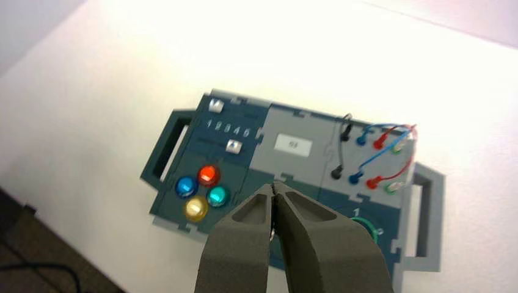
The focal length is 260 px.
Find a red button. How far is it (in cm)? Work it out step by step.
Position in the image: (209, 171)
Edges: (198, 176), (219, 176)
Size in pixels = 219 - 198 = 21 px
True size ≈ 2.9 cm
Depth = focal length · true size / size in pixels = 260 · 2.9 / 21 = 35.9 cm
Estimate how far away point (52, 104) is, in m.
0.551
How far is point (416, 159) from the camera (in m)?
0.418
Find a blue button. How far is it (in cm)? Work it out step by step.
Position in the image: (186, 183)
Edges: (175, 191), (195, 181)
Size in pixels = √((195 - 175)² + (191 - 181)²) = 22 px
True size ≈ 2.9 cm
Depth = focal length · true size / size in pixels = 260 · 2.9 / 22 = 34.3 cm
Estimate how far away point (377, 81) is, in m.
0.486
